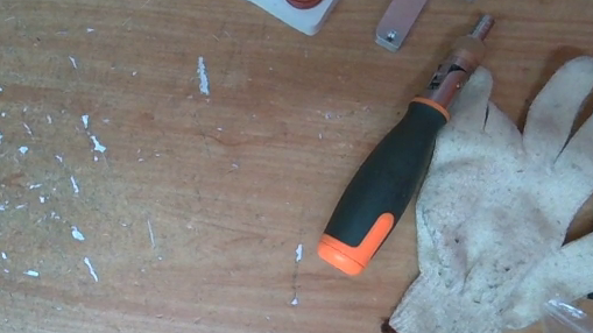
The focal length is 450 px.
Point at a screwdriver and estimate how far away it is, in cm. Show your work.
Pixel: (375, 199)
Opposite edges: (335, 265), (486, 15)
Apparent size = sqrt((486 - 335)^2 + (265 - 15)^2) = 292 px
Physical size ≈ 18.9 cm
Depth = focal length * physical size / apparent size = 450 * 18.9 / 292 = 29.1 cm
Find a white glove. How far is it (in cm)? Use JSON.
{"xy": [501, 198], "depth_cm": 28.9}
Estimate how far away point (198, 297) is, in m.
0.318
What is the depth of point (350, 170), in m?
0.309
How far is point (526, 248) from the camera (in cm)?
28.2
